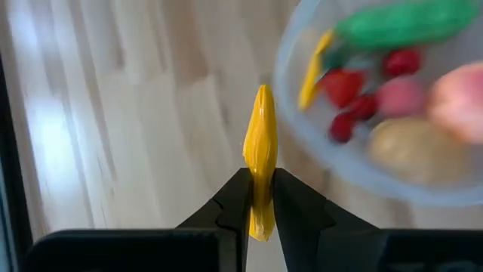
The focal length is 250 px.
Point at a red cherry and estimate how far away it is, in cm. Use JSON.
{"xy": [403, 60], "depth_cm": 17.0}
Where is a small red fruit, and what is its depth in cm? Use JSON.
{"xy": [343, 125], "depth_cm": 16.3}
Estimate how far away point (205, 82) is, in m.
0.239
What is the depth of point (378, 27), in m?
0.170
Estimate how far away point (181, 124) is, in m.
0.245
